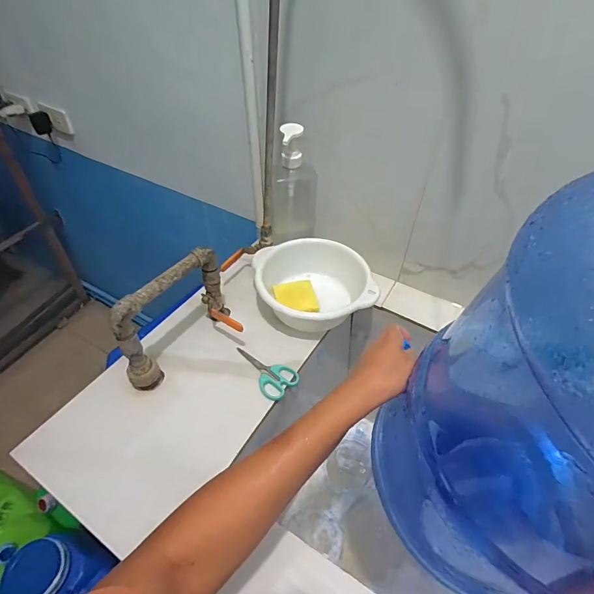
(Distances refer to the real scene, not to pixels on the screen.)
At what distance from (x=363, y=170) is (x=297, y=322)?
0.300 m

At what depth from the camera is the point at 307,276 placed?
0.763 metres

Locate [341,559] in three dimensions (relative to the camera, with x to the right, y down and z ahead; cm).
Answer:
(9.4, 55.0, 78.5)

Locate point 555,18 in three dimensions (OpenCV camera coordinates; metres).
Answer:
(0.372, -0.401, 0.538)

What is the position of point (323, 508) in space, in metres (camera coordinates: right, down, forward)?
(0.059, 0.474, 0.839)

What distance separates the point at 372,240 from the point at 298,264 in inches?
6.22

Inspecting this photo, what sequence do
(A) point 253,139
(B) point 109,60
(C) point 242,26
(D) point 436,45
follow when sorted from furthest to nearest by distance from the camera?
(B) point 109,60 > (A) point 253,139 > (C) point 242,26 > (D) point 436,45

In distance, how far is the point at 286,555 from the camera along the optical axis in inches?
17.57

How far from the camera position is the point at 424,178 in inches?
24.42

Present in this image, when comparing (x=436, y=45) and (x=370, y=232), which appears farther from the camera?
(x=370, y=232)

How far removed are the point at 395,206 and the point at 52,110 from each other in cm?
114.9

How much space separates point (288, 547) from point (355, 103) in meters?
0.665

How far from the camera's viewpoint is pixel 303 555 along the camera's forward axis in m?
0.448

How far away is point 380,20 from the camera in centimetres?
55.0

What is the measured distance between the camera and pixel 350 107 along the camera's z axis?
63.9 centimetres

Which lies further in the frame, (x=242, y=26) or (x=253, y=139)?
(x=253, y=139)

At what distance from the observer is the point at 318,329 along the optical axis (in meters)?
0.680

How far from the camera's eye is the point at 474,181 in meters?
0.573

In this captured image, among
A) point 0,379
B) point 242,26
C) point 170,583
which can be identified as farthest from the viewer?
point 0,379

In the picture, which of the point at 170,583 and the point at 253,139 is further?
the point at 253,139

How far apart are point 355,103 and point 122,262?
1512mm

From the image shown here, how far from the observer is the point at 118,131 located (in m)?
1.283

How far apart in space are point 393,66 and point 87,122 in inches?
43.16
